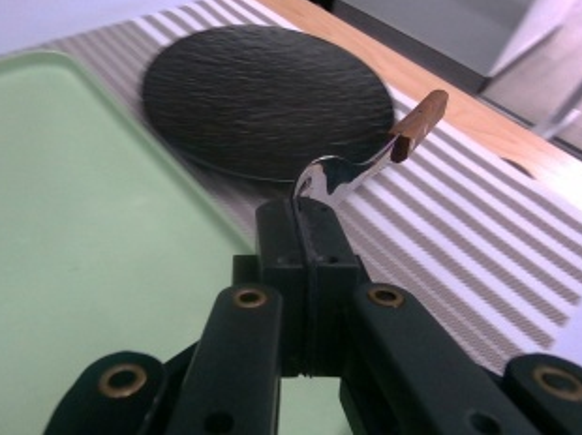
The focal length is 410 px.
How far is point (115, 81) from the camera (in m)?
0.350
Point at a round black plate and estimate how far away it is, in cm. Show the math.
Pixel: (267, 96)
Edges: (139, 90), (393, 116)
Size in pixels = sqrt((393 - 139)**2 + (116 - 90)**2) = 255 px
True size ~ 20.1 cm
Distance = focal length * true size / size in pixels = 410 * 20.1 / 255 = 32.3 cm
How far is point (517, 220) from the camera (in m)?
0.297
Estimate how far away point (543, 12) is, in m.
1.530
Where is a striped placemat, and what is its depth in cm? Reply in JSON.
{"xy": [457, 237], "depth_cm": 28.0}
